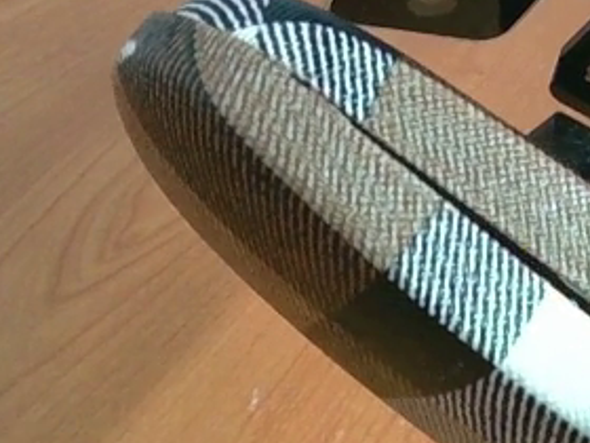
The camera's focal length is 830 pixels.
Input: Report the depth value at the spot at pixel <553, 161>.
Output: about 9.5 centimeters
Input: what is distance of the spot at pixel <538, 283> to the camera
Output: about 9.2 centimeters
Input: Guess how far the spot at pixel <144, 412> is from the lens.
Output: about 31.5 centimeters
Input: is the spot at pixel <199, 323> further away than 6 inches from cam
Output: yes
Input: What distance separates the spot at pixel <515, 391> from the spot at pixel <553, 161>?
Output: about 2.7 centimeters
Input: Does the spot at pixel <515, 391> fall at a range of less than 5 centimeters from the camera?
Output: no
